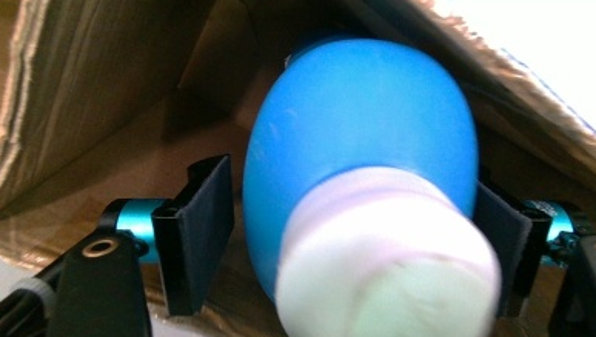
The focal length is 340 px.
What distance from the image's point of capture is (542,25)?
0.696 feet

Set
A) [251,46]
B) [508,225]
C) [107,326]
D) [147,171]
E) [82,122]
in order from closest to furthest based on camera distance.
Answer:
1. [107,326]
2. [508,225]
3. [82,122]
4. [147,171]
5. [251,46]

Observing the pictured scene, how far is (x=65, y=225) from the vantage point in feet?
0.300

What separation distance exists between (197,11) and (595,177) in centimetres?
18.4

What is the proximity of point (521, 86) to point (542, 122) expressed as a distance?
0.014 metres

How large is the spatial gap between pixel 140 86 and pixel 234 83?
89 mm

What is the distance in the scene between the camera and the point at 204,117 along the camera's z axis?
210mm

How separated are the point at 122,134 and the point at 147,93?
28 mm

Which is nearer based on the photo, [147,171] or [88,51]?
[88,51]

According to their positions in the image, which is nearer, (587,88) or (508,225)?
(508,225)

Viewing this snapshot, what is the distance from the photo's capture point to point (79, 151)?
110 millimetres

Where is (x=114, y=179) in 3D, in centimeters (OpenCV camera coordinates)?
(-6.4, 0.4, 11.7)

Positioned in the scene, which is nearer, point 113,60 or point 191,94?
point 113,60

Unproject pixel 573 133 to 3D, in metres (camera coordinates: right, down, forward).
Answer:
(0.059, -0.008, 0.070)

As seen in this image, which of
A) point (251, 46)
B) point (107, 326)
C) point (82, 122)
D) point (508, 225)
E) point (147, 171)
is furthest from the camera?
point (251, 46)

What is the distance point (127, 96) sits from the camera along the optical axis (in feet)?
0.432

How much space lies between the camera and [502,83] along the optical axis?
6.8cm

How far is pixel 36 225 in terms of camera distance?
86 mm

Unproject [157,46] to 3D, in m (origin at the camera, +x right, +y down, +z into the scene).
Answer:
(-0.059, -0.051, 0.142)

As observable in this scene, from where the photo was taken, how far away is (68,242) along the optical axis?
3.46 inches

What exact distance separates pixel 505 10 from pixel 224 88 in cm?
18.9

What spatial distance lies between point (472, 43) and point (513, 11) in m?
0.194

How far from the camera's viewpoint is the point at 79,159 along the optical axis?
0.369ft
